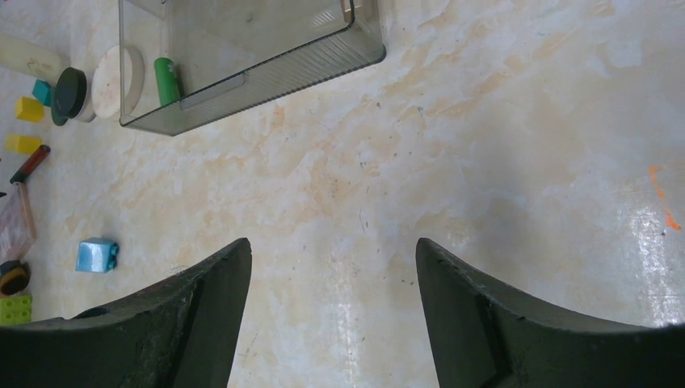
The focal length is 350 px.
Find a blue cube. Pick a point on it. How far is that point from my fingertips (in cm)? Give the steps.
Where the fingertips would meet: pixel (333, 244), depth ≈ 14.9 cm
Blue cube: pixel (98, 250), depth ≈ 36.8 cm
Forward = object depth − fingertip depth = 36.8 − 14.9 = 21.9 cm
Right of the fingertips ≈ -25.6 cm
Down from the fingertips ≈ 3.7 cm
Straight-line distance = √(forward² + right² + down²) = √(21.9² + (-25.6)² + 3.7²) = 33.9 cm
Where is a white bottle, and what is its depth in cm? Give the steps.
Position in the image: (27, 58)
Opposite edges: (25, 74), (36, 44)
Apparent size = √((36 − 25)² + (74 − 44)²) = 32 px
Actual size ≈ 4.2 cm
Distance from the camera = focal length × actual size / apparent size = 350 × 4.2 / 32 = 45.9 cm
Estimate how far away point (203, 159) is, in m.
0.32
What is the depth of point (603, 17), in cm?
17.7
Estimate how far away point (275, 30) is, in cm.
29.1
